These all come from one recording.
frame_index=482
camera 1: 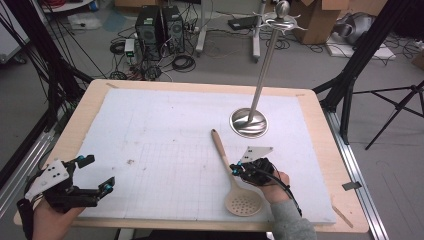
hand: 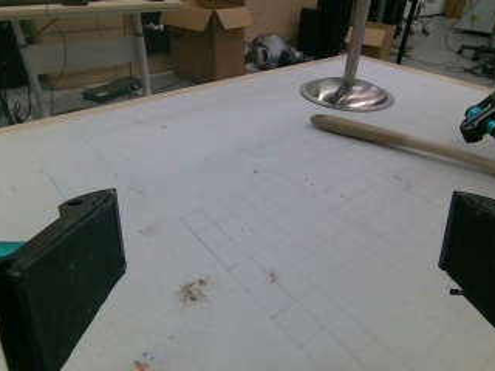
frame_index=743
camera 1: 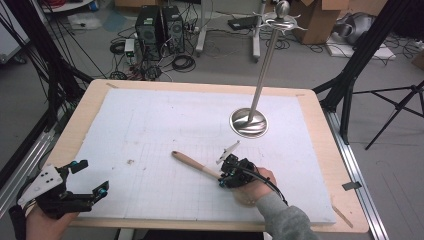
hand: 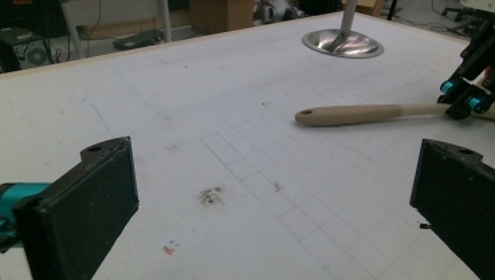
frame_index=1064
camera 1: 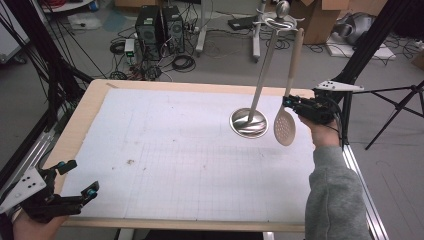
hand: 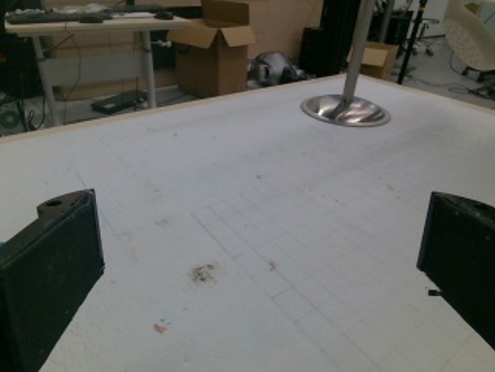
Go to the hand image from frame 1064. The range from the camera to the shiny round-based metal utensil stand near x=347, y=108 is 57 centimetres.
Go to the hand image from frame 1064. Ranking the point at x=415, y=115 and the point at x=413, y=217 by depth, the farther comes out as the point at x=415, y=115.
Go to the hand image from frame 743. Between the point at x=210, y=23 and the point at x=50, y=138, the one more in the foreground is the point at x=50, y=138.
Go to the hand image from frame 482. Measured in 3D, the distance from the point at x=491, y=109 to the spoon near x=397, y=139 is 9 centimetres.
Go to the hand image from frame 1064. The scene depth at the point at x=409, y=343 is 22 centimetres.
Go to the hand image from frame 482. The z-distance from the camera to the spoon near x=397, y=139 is 39 centimetres.
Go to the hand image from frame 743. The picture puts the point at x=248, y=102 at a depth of 35 centimetres.
